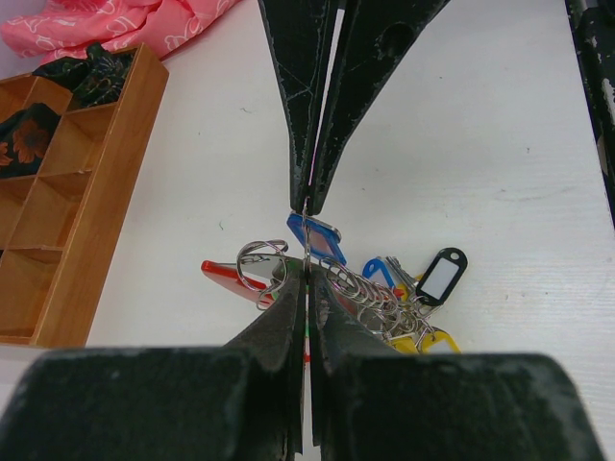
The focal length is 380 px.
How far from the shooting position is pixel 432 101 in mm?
331

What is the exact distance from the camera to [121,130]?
0.397 m

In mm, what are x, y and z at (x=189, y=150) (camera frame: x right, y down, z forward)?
(-134, -86, 406)

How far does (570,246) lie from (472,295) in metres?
0.073

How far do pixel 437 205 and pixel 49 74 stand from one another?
413mm

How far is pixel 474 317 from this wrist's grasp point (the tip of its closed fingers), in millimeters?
157

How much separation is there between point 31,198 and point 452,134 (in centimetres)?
41.9

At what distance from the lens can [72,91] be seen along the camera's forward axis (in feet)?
1.371

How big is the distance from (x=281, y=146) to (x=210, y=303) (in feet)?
0.531

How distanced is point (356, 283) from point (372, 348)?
0.097m

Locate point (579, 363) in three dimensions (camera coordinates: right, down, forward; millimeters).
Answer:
(161, 81, 224)

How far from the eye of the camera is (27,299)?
14.95 inches

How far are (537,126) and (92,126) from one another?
1.516 ft

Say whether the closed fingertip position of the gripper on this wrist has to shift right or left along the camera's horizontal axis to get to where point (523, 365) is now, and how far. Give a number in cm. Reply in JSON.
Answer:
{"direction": "right", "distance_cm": 2.1}

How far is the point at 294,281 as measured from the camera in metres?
0.129

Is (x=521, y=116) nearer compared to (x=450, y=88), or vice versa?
(x=521, y=116)

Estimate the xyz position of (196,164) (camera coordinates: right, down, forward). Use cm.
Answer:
(-12.3, -6.9, 39.4)

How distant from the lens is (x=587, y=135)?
27.6 cm

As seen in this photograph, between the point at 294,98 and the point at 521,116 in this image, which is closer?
the point at 294,98

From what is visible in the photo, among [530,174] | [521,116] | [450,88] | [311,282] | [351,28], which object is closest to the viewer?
[351,28]

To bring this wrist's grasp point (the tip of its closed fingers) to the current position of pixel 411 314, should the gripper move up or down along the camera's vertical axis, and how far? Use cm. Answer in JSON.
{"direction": "down", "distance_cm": 3.7}

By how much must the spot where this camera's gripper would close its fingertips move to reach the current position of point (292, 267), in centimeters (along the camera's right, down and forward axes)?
(-0.6, -0.4, -0.2)

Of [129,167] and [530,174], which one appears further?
[129,167]

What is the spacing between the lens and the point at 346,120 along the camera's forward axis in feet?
0.372

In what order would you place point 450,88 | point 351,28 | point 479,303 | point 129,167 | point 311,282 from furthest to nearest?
point 129,167 > point 450,88 > point 479,303 > point 311,282 > point 351,28

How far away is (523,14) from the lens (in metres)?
0.338

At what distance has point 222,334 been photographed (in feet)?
1.008
